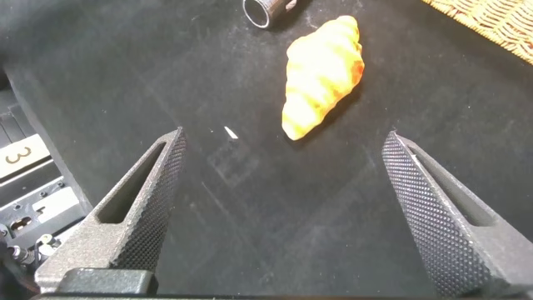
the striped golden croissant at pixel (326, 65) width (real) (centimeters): 8
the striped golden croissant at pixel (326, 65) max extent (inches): 5
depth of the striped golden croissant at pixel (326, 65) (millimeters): 273
